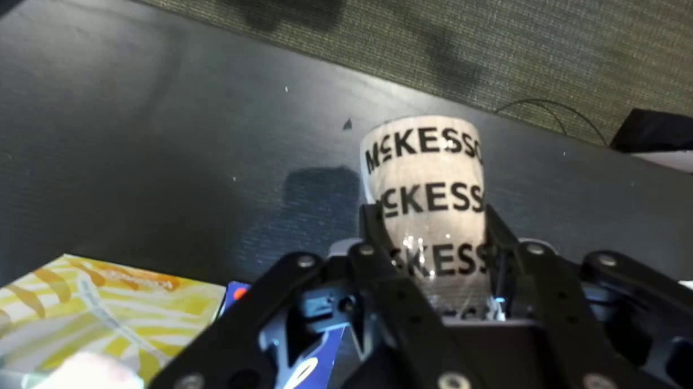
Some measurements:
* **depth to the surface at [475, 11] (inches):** 41
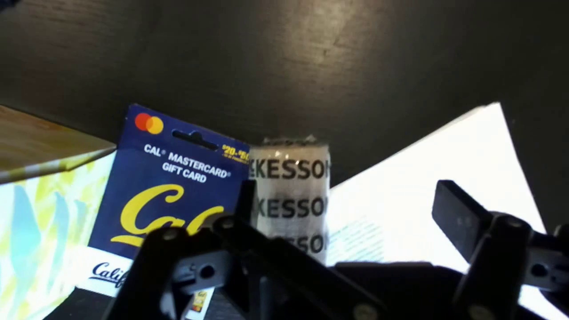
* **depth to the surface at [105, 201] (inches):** 9
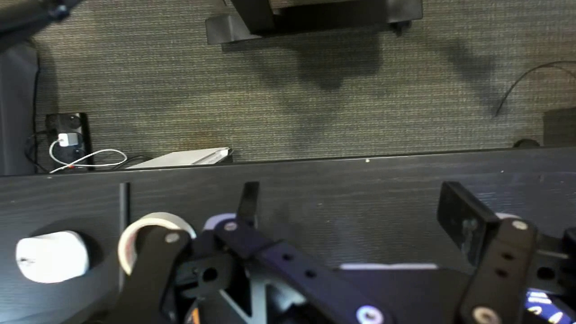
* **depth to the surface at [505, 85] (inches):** 44
